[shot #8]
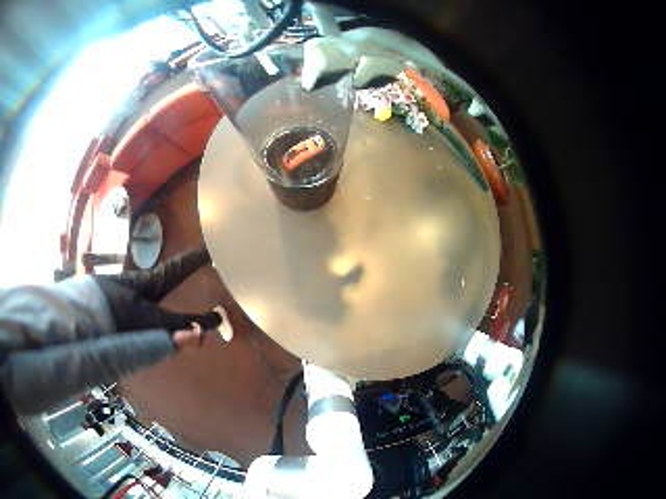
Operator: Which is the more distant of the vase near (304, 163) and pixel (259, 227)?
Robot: pixel (259, 227)
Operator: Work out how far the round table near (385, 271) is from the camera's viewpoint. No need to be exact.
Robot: 239 mm
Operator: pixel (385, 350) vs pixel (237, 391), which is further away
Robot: pixel (237, 391)
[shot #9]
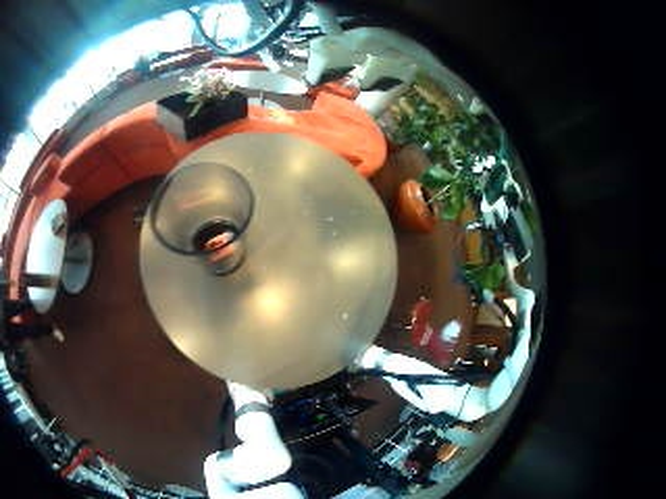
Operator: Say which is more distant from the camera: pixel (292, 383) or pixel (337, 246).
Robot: pixel (337, 246)
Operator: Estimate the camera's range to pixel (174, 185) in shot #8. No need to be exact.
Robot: 1309 mm
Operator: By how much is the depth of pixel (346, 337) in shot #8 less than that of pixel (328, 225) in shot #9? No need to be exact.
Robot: 206 mm
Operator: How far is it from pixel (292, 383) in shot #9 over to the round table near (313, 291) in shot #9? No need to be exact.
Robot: 282 mm
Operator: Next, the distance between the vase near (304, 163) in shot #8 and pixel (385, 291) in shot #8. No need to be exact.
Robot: 250 mm
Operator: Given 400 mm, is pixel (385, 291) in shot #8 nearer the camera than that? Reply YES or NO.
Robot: YES
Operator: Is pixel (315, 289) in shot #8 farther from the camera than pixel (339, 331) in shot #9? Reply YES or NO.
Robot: NO
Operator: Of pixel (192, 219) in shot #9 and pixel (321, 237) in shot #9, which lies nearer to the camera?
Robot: pixel (192, 219) in shot #9
